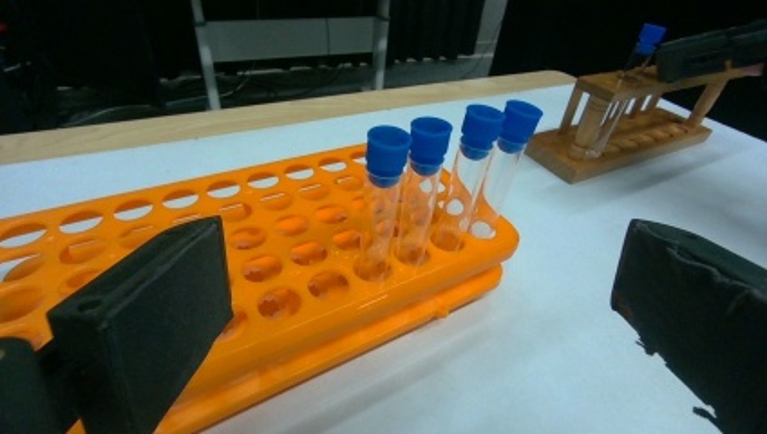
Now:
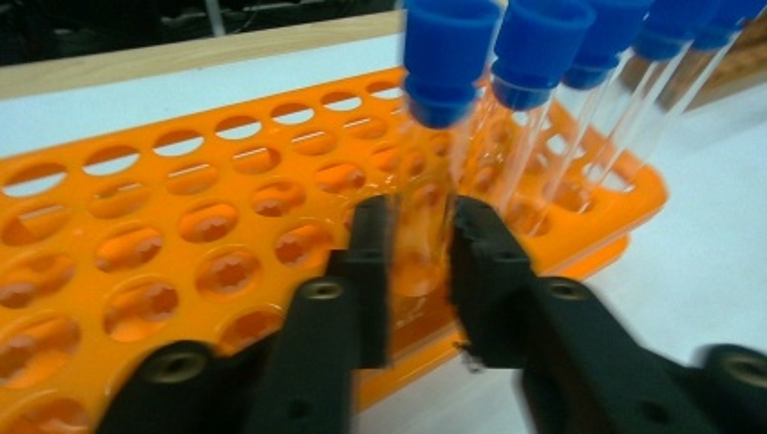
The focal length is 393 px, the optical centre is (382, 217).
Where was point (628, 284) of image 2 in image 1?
[507, 309]
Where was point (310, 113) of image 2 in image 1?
[276, 179]
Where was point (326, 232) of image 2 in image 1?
[278, 260]
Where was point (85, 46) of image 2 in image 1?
[84, 102]
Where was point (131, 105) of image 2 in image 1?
[139, 167]
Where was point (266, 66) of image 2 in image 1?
[250, 138]
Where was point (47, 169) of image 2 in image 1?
[89, 214]
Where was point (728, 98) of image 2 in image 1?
[613, 172]
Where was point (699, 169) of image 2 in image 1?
[579, 226]
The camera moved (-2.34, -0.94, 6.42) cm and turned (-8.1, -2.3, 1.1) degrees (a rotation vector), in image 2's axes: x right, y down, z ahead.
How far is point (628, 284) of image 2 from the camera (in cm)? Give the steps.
In image 1: (507, 309)
Lens distortion: small
Corrected for the turn = (507, 309) rotated by (8.1, 2.3, -1.1) degrees = (523, 250)
Shift in x = 523 − 628 = -105 px
Pixels from centre = 523 − 382 = 141 px
Depth = (focal length × move right − pixels from centre × move ahead) ÷ shift = (393 × (-2.34) − 141 × 6.42) ÷ (-105) = (-919.62 − 905.22) ÷ (-105) = -1824.84 ÷ (-105) = 17.4 cm
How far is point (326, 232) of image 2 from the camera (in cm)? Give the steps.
In image 1: (278, 260)
Lens distortion: small
Corrected for the turn = (278, 260) rotated by (8.1, 2.3, -1.1) degrees = (296, 206)
Shift in x = 296 − 326 = -30 px
Pixels from centre = 296 − 382 = -86 px
Depth = (focal length × move right − pixels from centre × move ahead) ÷ shift = (393 × (-2.34) − (-86) × 6.42) ÷ (-30) = (-919.62 − (-552.12)) ÷ (-30) = -367.5 ÷ (-30) = 12.2 cm
